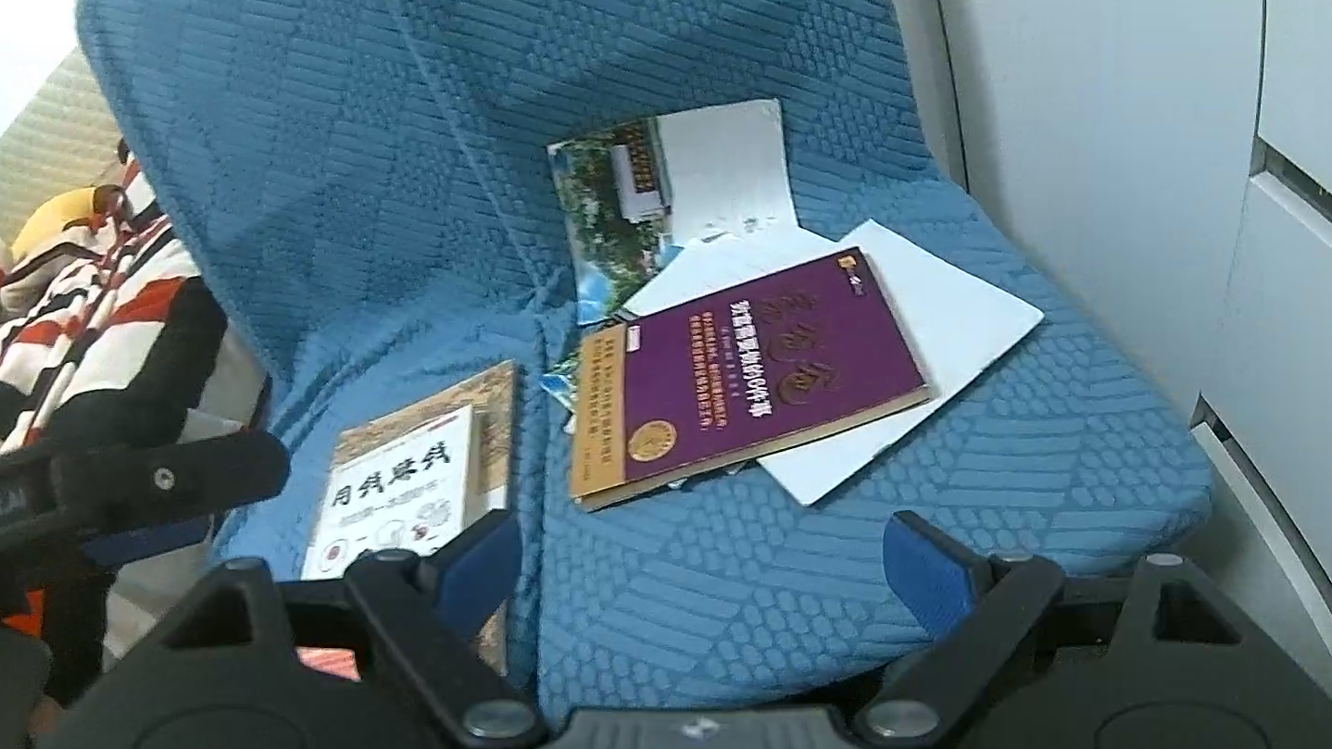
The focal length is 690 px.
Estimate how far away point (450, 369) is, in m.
0.548
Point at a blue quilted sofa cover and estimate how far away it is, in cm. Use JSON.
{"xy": [345, 37], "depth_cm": 44.5}
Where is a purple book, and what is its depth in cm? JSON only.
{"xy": [786, 358], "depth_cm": 40.5}
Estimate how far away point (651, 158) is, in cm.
52.2
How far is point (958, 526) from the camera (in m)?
0.303
